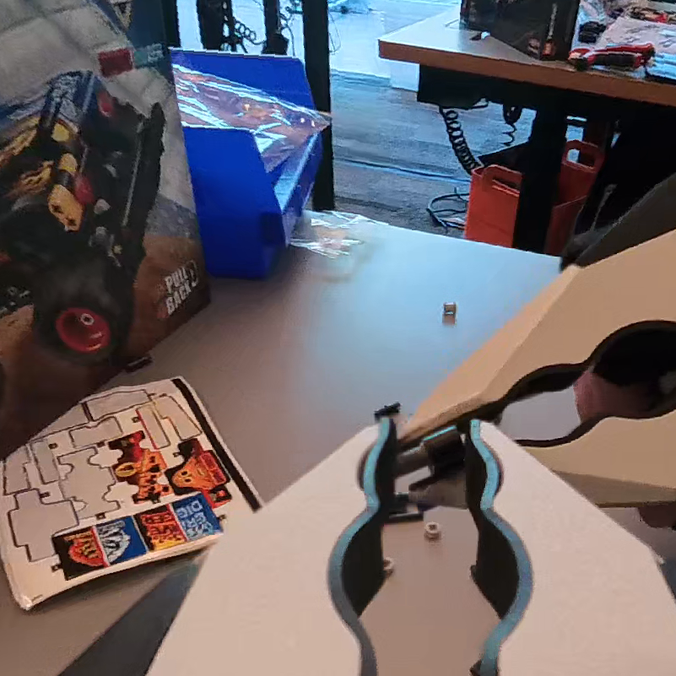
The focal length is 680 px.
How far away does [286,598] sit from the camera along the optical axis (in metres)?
0.084

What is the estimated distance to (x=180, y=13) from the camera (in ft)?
12.901

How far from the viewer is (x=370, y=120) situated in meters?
3.692

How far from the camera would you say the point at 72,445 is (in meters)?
0.364

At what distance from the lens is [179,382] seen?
407 mm

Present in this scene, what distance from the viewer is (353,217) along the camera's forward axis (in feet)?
1.968

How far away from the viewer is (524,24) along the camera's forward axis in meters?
1.576

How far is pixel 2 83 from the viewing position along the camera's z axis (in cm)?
33.7

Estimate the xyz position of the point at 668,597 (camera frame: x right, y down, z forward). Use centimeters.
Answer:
(4.3, 3.3, 7.7)

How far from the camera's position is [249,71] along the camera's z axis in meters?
0.654
